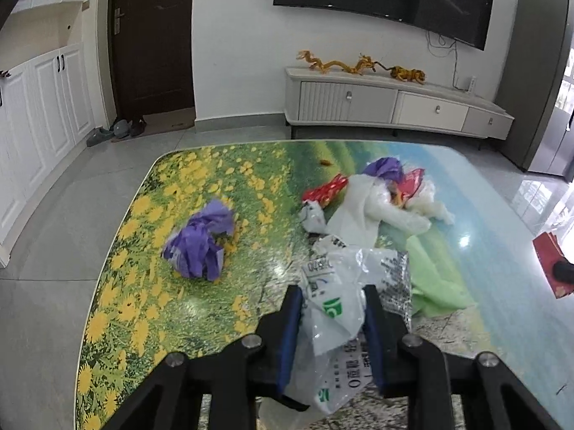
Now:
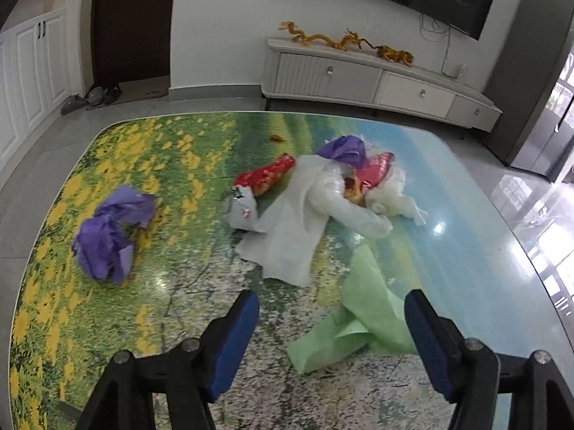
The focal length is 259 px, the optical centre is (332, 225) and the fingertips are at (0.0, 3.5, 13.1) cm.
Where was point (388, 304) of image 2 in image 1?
[437, 275]
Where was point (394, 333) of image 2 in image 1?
[446, 297]
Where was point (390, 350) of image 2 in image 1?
[441, 311]
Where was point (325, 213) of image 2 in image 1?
[378, 218]
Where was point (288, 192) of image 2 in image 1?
[345, 204]
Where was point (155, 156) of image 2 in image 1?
[221, 179]
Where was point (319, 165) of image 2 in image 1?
[369, 181]
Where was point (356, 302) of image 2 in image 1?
[414, 276]
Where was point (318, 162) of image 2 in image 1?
[367, 179]
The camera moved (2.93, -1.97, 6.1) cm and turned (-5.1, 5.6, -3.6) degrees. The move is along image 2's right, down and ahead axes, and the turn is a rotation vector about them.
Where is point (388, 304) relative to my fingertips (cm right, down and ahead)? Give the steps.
Match in image 1: (437, 275)
Lens distortion: small
Corrected for the turn = (437, 275) rotated by (5.1, -5.6, 3.6) degrees = (405, 256)
Disparity in y = 256 − 304 = -48 px
Pixels from centre = 256 − 225 = 31 px
Depth = (focal length × move down − pixels from centre × move ahead) / disparity = (259 × (-1.97) − 31 × 6.1) / (-48) = (-510.23 − 189.1) / (-48) = -699.33 / (-48) = 14.6 cm
Right of the camera ≈ 3.3 cm
Down from the camera ≈ 4.7 cm
Offset = (right, down, depth) − fingertips = (3.3, 4.7, 14.6) − (0.0, 3.5, 13.1) = (3.3, 1.2, 1.5) cm
If I closed now, would that point be between the fingertips? maybe
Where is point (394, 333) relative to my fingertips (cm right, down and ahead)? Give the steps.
Match in image 1: (446, 297)
Lens distortion: significant, but it mostly cancels in the depth
Corrected for the turn = (446, 297) rotated by (5.1, -5.6, 3.6) degrees = (411, 276)
Disparity in y = 276 − 333 = -57 px
Pixels from centre = 276 − 225 = 51 px
Depth = (focal length × move down − pixels from centre × move ahead) / disparity = (259 × (-1.97) − 51 × 6.1) / (-57) = (-510.23 − 311.1) / (-57) = -821.33 / (-57) = 14.4 cm
Right of the camera ≈ 3.8 cm
Down from the camera ≈ 6.6 cm
Offset = (right, down, depth) − fingertips = (3.8, 6.6, 14.4) − (0.0, 3.5, 13.1) = (3.8, 3.1, 1.3) cm
If I closed now, would that point be between the fingertips? no
